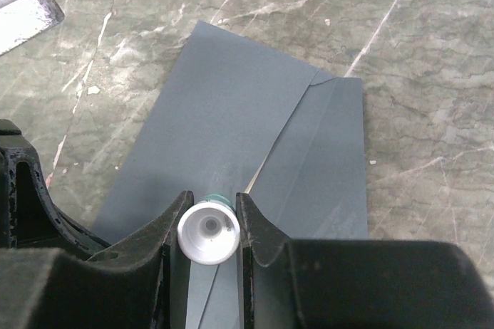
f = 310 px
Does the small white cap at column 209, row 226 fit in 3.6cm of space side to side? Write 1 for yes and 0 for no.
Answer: 1
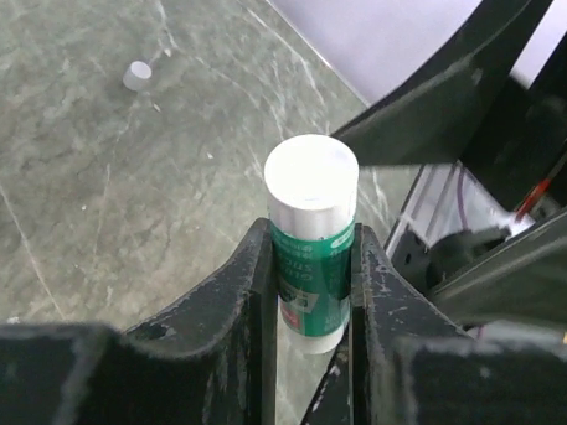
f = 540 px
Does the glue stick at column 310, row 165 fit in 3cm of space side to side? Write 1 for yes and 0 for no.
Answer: 1
